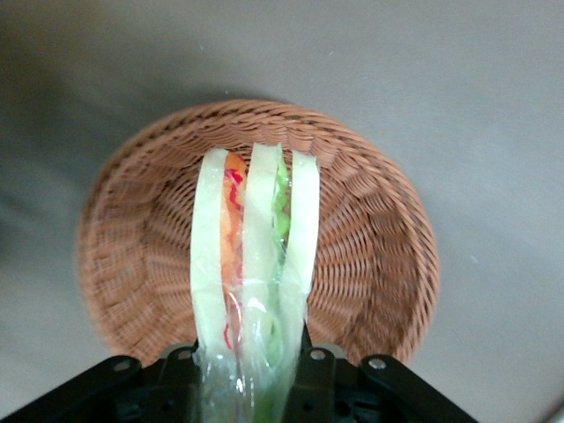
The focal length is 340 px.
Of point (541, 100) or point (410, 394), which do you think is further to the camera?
point (541, 100)

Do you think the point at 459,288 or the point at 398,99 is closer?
the point at 398,99

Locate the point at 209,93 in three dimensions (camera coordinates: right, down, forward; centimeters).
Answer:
(-6.2, -10.0, 28.0)

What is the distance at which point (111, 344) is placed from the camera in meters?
0.303

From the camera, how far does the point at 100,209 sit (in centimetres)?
26.5

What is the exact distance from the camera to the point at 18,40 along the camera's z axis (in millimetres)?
276

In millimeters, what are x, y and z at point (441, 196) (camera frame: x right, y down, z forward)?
(137, -18, 298)

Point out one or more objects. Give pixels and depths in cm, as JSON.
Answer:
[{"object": "basket", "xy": [370, 228], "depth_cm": 29.8}, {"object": "sandwich", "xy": [256, 256], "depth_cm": 12.2}]

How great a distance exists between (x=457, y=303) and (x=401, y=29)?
25.2 centimetres

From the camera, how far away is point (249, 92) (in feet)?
0.912

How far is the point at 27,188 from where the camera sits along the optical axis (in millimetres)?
317

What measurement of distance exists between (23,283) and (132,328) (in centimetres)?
13.8

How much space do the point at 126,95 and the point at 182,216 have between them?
0.111 metres

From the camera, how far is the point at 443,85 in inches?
10.58

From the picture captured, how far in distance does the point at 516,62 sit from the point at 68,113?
36.7 centimetres

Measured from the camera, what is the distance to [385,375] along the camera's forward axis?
0.337ft

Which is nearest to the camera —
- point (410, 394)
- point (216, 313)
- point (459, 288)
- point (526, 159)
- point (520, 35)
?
point (410, 394)

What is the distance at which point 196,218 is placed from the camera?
0.125 meters
